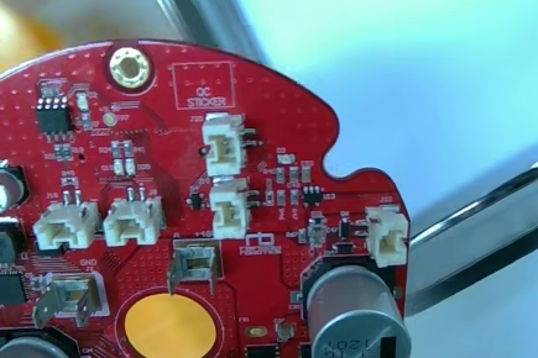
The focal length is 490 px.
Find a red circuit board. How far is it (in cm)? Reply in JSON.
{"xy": [287, 136], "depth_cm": 9.0}
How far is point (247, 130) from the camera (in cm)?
8.9
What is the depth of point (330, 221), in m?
0.10
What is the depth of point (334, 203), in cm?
9.5
